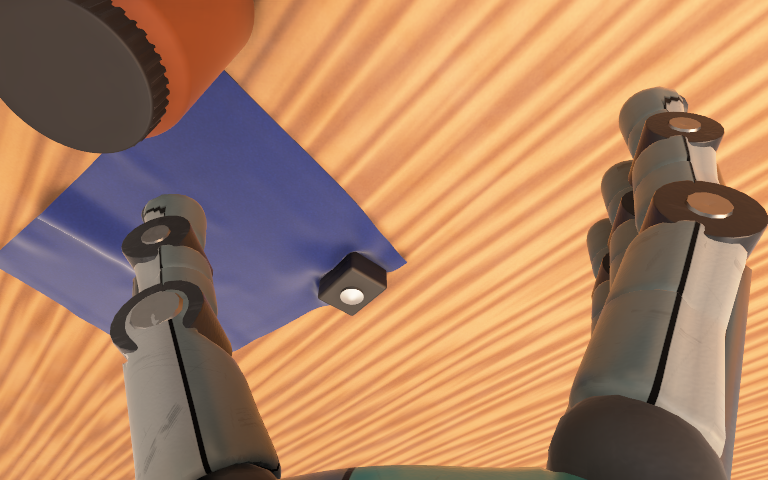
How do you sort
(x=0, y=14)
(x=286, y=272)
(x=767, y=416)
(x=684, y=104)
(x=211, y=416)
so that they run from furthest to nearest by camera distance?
(x=767, y=416) > (x=286, y=272) > (x=0, y=14) > (x=684, y=104) > (x=211, y=416)

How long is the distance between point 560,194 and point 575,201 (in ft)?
0.048

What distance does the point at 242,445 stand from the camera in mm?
63

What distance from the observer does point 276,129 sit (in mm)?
296

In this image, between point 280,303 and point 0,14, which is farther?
point 280,303

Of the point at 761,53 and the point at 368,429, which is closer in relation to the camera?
the point at 761,53

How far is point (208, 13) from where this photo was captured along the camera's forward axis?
18.5cm

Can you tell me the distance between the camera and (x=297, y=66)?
27.0 centimetres

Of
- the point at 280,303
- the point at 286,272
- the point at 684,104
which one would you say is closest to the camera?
the point at 684,104

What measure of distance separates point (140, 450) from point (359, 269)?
11.38 inches

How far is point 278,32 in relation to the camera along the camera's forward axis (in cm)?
25.7

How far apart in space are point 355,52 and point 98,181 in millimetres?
221

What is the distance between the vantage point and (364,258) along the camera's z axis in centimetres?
36.8

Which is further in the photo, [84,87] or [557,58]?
[557,58]

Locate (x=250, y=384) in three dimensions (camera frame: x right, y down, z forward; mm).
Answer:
(-159, 172, 510)

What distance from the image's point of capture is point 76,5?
13.2 cm

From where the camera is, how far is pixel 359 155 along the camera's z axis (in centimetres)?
31.0

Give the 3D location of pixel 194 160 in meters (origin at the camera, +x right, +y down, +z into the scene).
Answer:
(-0.139, -0.058, 0.313)

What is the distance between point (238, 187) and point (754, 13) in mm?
347

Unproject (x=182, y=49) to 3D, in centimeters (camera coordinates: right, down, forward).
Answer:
(-7.6, -7.2, 16.1)

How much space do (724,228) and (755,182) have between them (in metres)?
0.347

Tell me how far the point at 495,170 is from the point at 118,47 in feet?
0.802

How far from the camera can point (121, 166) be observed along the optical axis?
1.040 feet
